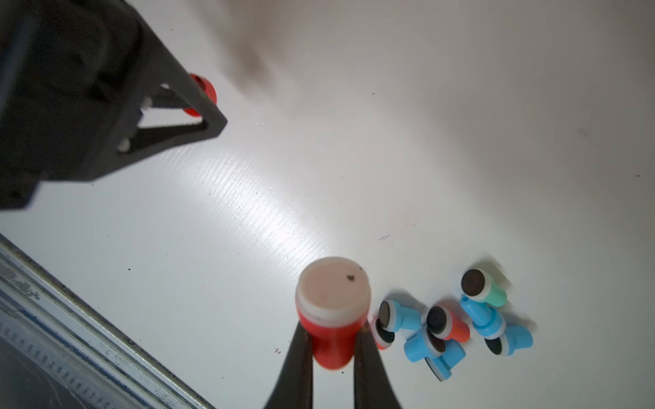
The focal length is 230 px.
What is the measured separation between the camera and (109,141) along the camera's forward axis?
0.090 metres

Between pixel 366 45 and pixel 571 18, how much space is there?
0.147 metres

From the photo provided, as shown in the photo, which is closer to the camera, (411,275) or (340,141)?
(340,141)

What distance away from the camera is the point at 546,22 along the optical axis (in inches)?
6.57

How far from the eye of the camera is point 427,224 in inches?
8.36

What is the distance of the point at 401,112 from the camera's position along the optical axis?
0.190 metres

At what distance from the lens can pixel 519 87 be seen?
179 millimetres

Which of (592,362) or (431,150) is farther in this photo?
(592,362)

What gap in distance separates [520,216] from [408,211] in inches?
3.82

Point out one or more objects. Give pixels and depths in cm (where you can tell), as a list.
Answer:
- red stamp [333, 294]
- loose stamps [411, 317]: 22.2 cm

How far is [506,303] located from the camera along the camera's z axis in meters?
0.225

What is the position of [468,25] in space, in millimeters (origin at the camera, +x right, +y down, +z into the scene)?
(101, -122, 171)

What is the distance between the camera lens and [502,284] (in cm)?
22.0

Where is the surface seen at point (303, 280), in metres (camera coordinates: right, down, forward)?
(-0.010, 0.025, 0.078)

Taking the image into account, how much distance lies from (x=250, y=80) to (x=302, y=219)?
12.1cm

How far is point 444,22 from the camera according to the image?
17.2 cm

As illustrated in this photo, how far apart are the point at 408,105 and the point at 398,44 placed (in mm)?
43

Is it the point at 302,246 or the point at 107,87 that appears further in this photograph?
the point at 302,246
